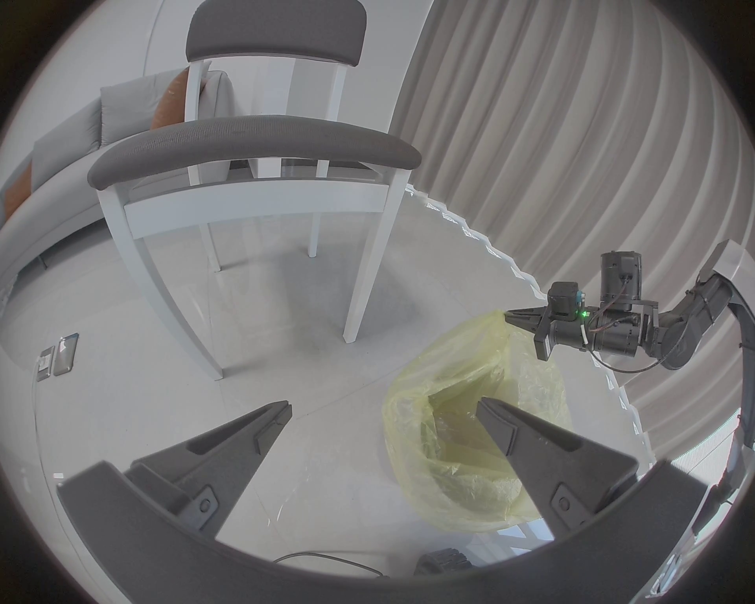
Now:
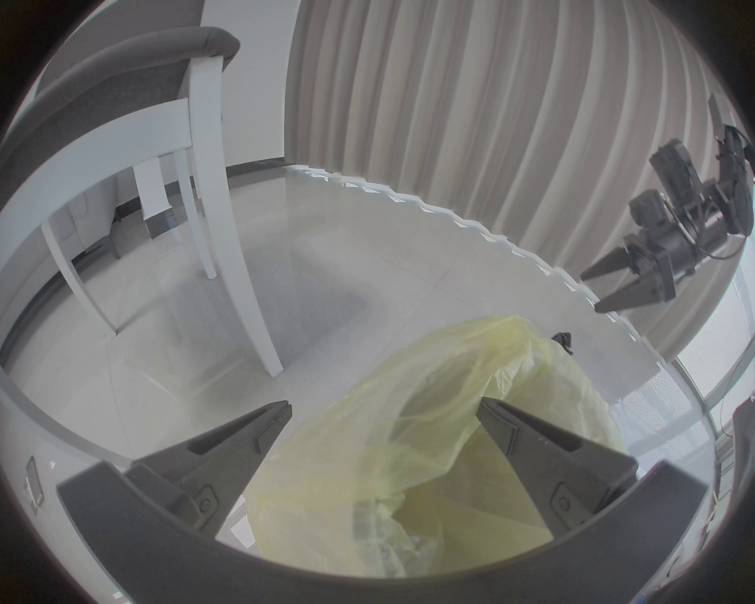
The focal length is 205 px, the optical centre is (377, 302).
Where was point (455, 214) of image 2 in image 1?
[514, 264]
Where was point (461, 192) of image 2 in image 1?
[526, 246]
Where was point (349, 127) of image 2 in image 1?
[445, 157]
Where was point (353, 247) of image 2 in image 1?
[423, 269]
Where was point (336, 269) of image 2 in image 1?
[406, 282]
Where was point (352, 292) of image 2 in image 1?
[414, 305]
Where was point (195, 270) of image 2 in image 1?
[299, 245]
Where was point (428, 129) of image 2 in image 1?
[514, 181]
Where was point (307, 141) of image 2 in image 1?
hidden
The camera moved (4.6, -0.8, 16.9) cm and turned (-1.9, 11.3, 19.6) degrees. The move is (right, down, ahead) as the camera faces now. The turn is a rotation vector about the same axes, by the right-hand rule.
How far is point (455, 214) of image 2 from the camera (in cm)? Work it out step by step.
Same point in image 1: (514, 264)
Lens distortion: too large to triangulate
Estimated depth ≈ 114.9 cm
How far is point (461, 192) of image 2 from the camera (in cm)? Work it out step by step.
Same point in image 1: (526, 246)
Lens distortion: too large to triangulate
Estimated depth ≈ 105.9 cm
